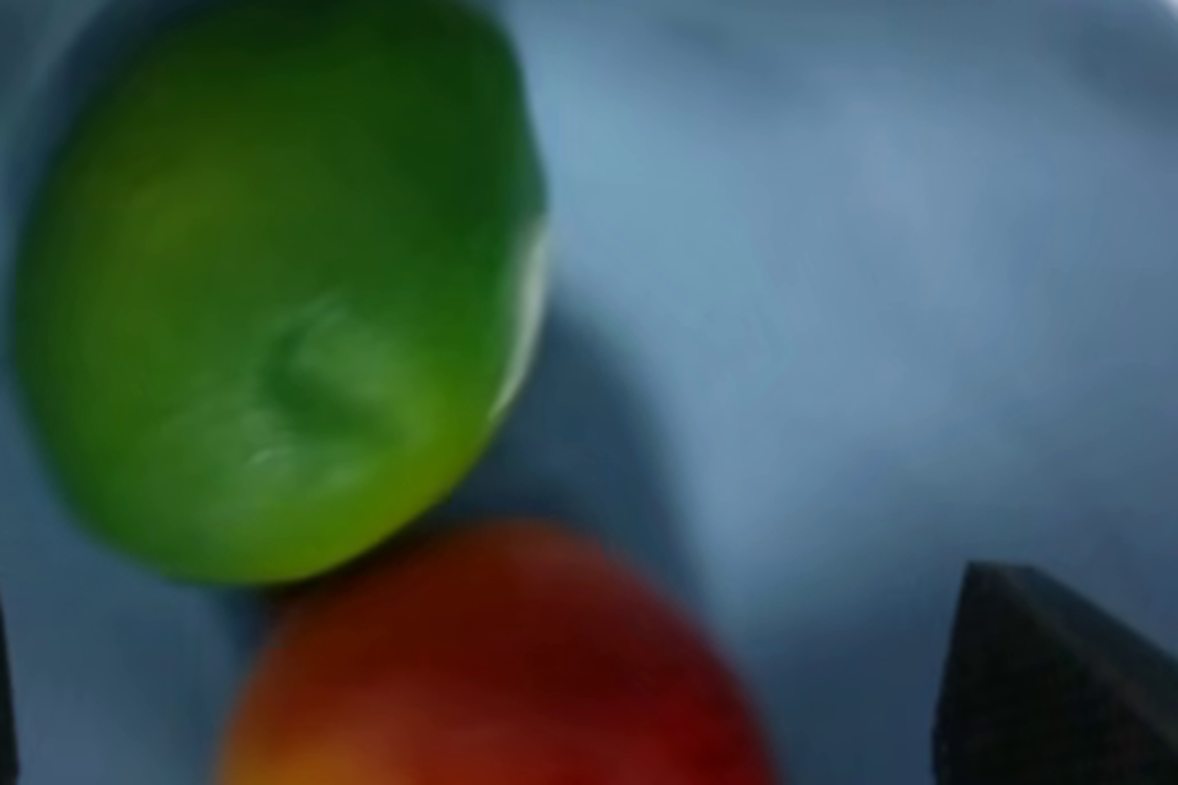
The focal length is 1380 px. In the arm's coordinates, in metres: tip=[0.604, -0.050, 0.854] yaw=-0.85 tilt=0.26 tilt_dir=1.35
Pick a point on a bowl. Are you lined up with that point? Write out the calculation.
Bowl: pixel (909, 234)
Spot straight below the gripper: (547, 395)
Error right in the image ~ 0.049 m
Error up in the image ~ 0.029 m
Image right, in the arm's axes = (cos(yaw), sin(yaw)) = (cos(-0.85), sin(-0.85)) = (0.660, -0.751)
Image up, in the arm's axes = (-sin(yaw), cos(yaw)) = (0.751, 0.660)
Move = error right * image right + error up * image up = 0.049 * (0.660, -0.751) + 0.029 * (0.751, 0.660) = (0.054, -0.018) m
Goal = tip + move = (0.604, -0.050) + (0.054, -0.018) = (0.658, -0.068) m
Distance to move = sqrt(0.054**2 + (-0.018)**2) = 0.057 m
Lined up (within 0.02 m)? 0.057 >= 0.02, so no
